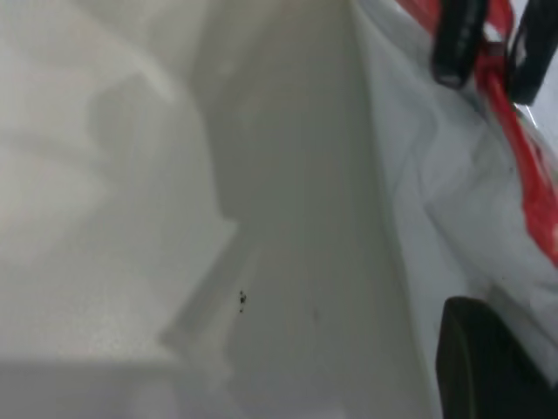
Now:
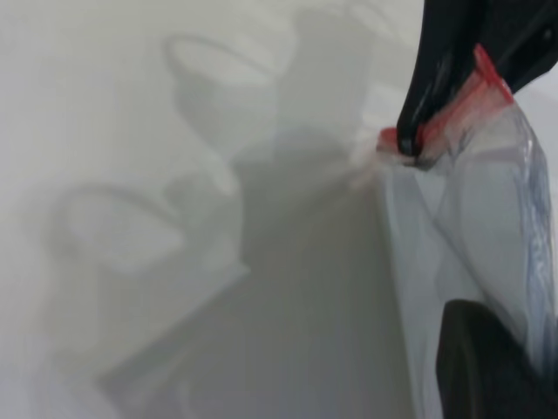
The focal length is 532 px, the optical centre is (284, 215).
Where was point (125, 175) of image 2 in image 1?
out of view
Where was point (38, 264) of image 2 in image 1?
out of view
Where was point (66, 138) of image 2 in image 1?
out of view
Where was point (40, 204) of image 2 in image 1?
out of view
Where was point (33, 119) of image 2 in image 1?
out of view
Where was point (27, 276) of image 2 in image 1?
out of view
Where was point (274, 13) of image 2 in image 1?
out of view
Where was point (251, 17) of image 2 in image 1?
out of view
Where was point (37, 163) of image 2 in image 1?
out of view
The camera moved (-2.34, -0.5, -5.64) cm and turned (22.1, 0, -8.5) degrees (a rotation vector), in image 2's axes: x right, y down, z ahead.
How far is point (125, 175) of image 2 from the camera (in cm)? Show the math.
Match in image 1: out of view, so can't triangulate
Estimated depth ~ 26.7 cm
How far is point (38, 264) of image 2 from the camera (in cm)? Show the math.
Match in image 1: out of view, so can't triangulate
Estimated depth ~ 22.5 cm
